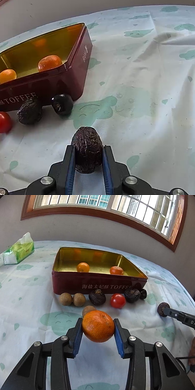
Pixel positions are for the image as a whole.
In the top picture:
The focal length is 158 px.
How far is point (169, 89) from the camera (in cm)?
16.4
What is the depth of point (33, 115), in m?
0.18
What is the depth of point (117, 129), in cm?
15.2
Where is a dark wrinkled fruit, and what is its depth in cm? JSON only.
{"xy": [87, 150], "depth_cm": 11.4}
